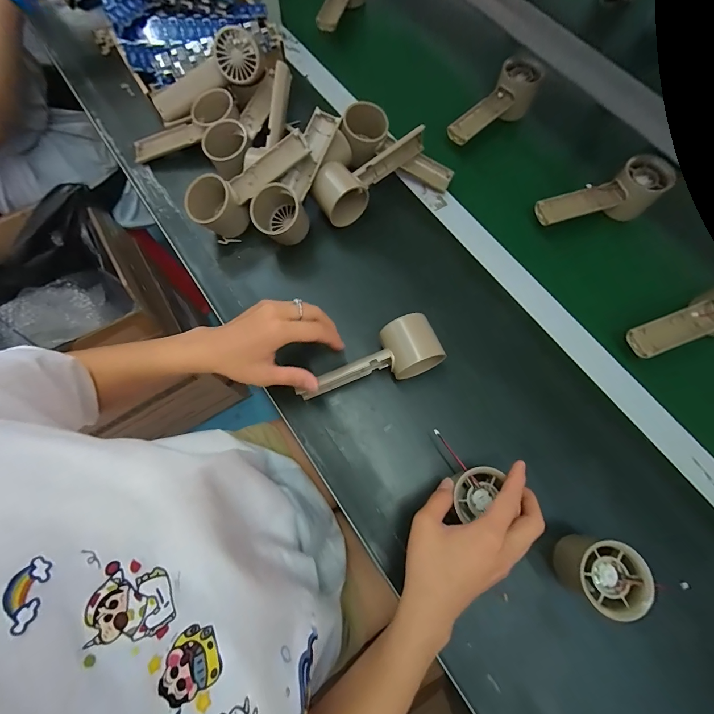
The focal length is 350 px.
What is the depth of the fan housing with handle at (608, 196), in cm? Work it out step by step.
Endpoints: (544, 226), (672, 166)
True span ~ 17.9 cm
Span in the image = sqrt((672 - 544)**2 + (226 - 166)**2) = 141 px
Distance from the camera = focal length * true span / span in the image = 350 * 17.9 / 141 = 44.4 cm
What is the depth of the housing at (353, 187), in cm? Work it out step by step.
Endpoints: (423, 125), (331, 224)
True span ~ 17.4 cm
Span in the image = sqrt((423 - 331)**2 + (224 - 125)**2) = 135 px
Distance from the camera = focal length * true span / span in the image = 350 * 17.4 / 135 = 45.1 cm
